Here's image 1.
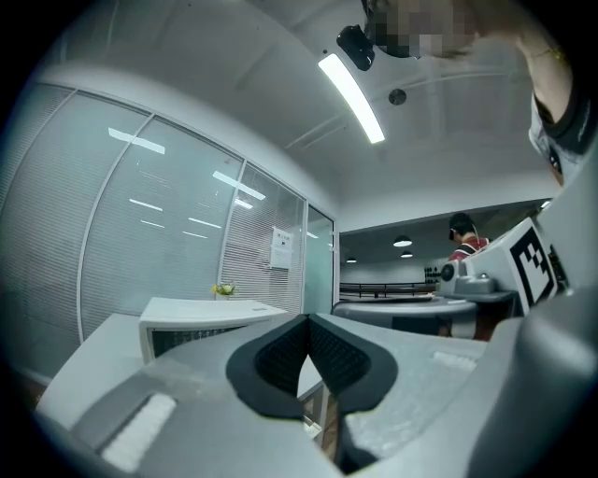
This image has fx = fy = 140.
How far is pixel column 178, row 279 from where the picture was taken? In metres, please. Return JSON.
{"result_m": 0.83}
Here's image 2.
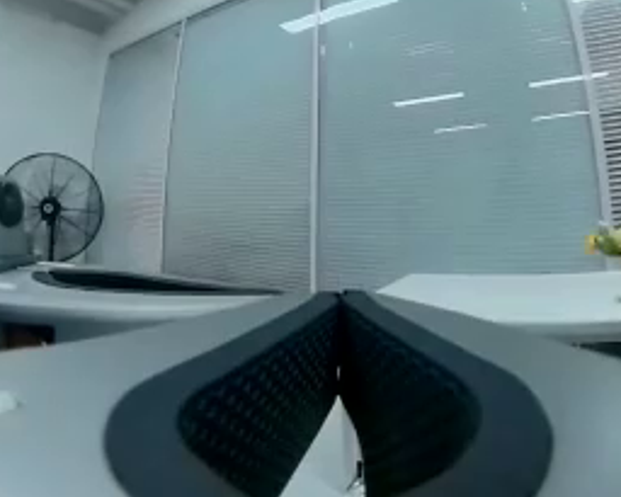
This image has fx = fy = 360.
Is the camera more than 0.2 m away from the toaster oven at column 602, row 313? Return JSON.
{"result": true}
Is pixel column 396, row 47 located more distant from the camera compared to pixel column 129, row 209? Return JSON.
{"result": false}
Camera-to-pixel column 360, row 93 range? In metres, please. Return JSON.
{"result_m": 1.38}
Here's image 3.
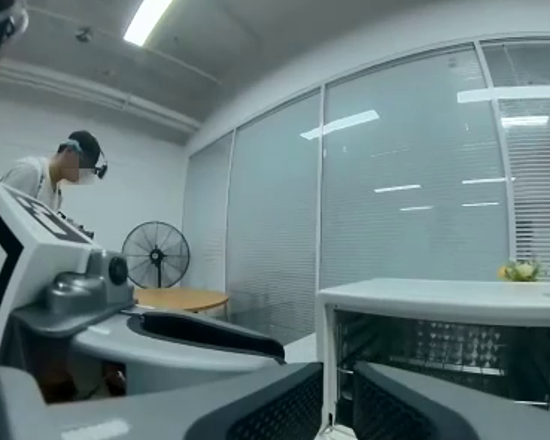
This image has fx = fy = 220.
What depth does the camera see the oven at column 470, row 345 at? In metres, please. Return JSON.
{"result_m": 0.30}
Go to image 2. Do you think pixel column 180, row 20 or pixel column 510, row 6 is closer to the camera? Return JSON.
{"result": "pixel column 510, row 6"}
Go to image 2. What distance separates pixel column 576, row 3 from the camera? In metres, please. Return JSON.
{"result_m": 0.86}
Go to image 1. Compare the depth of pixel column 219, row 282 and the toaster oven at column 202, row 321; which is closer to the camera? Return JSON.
{"result": "toaster oven at column 202, row 321"}
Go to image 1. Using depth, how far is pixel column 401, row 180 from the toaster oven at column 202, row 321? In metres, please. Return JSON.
{"result_m": 3.16}
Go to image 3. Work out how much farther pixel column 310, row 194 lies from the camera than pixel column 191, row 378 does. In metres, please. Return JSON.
{"result_m": 1.44}
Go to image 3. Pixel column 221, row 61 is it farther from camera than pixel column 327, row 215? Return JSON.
{"result": true}
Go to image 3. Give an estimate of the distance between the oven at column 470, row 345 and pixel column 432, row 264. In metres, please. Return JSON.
{"result_m": 0.69}
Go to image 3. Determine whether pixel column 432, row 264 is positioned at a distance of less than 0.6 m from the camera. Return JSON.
{"result": false}
